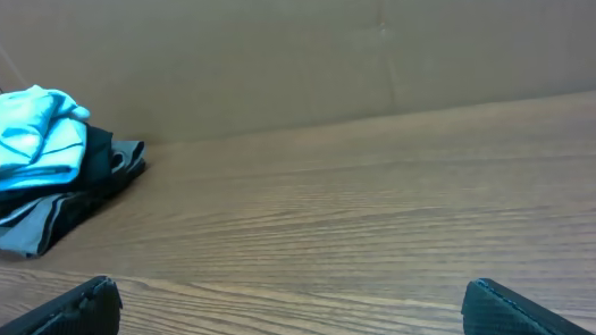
- Depth check: which is nearer the camera, the surface at (391, 110) or the surface at (8, 304)?
- The surface at (8, 304).
- dist the shirt near (15, 135) to the brown cardboard wall near (327, 38)? No need to be exact.
- ~49 centimetres.
- What is the distance between the surface at (66, 90) and the surface at (391, 110), measured point to point? No need to be exact.
- ~71 centimetres.
- What distance is the brown cardboard wall near (327, 38) from the camera at? No need to be exact.
- ~59 centimetres.
